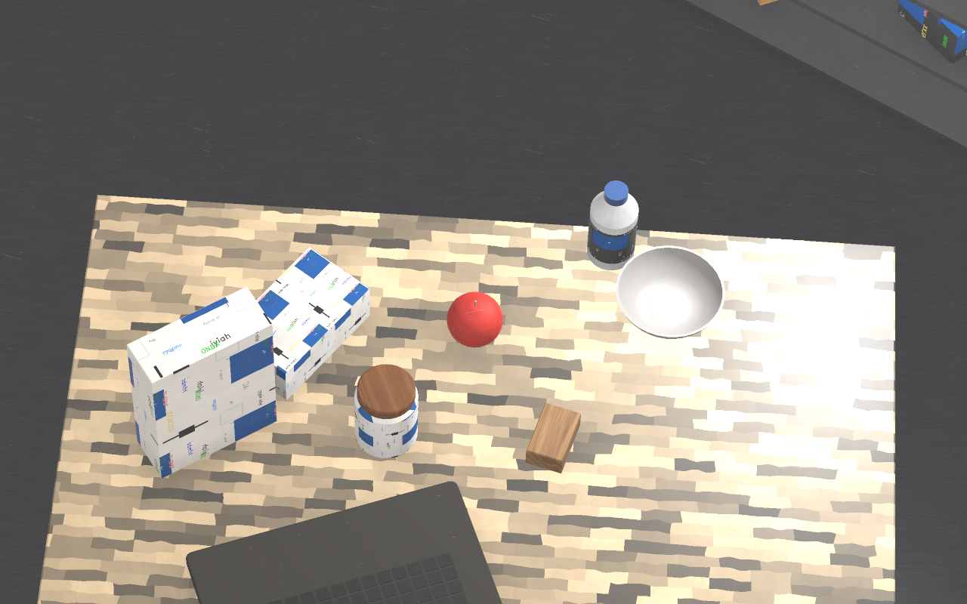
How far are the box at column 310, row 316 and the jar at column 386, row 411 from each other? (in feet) Measured in 3D, the distance from the box at column 310, row 316 to the jar at column 386, row 411 is 0.6 feet.
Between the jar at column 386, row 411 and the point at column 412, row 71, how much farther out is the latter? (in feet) Compared with the jar at column 386, row 411, the point at column 412, row 71 is farther from the lens by 3.8 feet.
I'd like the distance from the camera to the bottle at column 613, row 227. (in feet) Along the camera's viewing axis, the bottle at column 613, row 227 is 14.5 feet out.
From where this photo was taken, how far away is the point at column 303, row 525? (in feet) The depth of the point at column 303, row 525 is 14.1 feet.
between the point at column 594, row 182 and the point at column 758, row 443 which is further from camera Depth comparison of the point at column 594, row 182 and the point at column 758, row 443: the farther is the point at column 594, row 182.
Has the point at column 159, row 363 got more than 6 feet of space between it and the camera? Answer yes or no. Yes.
